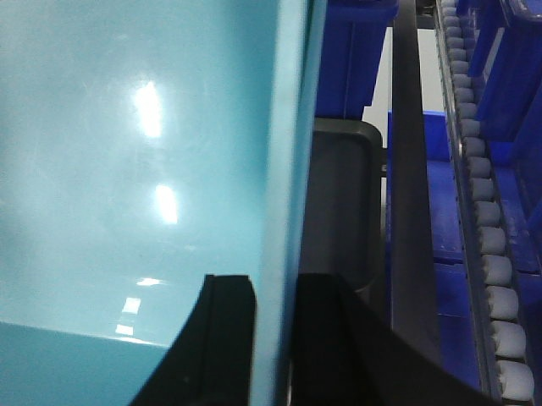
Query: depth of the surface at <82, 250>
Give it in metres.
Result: about 0.214 metres
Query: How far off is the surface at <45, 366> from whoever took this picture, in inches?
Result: about 8.6 inches
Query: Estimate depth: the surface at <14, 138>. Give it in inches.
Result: about 8.2 inches
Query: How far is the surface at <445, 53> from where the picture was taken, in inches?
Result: about 26.6 inches
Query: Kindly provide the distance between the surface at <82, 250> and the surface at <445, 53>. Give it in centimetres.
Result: about 64.3 centimetres
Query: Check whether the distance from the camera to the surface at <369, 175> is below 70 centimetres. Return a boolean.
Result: true
